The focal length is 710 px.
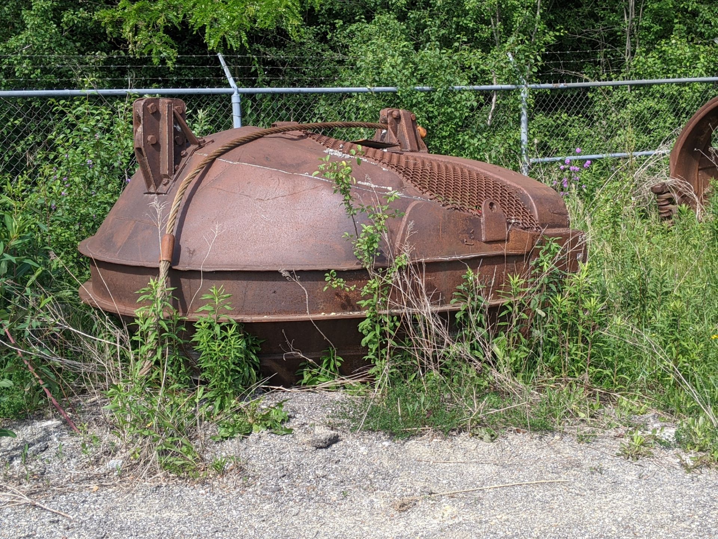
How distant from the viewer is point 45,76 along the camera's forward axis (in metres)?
8.88

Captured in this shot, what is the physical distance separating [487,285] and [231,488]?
1.70m

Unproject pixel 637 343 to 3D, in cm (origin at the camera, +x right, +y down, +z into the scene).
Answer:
(157, 42, 402)

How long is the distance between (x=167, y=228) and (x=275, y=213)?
0.56m

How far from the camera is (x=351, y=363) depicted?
12.9ft

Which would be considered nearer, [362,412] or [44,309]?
[362,412]

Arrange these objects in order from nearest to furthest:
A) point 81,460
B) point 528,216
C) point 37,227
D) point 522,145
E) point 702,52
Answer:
point 81,460 < point 528,216 < point 37,227 < point 522,145 < point 702,52

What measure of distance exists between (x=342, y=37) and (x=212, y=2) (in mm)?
2280

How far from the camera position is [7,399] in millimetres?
3686

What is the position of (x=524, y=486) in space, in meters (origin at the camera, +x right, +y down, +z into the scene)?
(0.71, 0.93, 3.05)

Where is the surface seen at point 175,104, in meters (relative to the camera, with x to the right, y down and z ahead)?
(-1.04, -0.93, 4.02)

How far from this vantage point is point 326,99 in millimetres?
8000

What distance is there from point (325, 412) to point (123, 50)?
8.40 meters

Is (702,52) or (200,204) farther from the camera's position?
(702,52)

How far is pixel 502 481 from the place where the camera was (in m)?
3.10

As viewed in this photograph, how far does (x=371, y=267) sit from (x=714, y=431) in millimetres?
1803

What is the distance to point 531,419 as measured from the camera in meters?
3.54

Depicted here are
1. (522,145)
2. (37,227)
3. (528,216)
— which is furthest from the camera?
(522,145)

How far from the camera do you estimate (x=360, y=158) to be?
12.9ft

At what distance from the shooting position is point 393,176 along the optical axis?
3.94 metres

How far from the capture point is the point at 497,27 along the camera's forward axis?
10.8 m

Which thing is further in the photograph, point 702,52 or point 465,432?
point 702,52

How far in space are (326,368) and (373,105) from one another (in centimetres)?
397
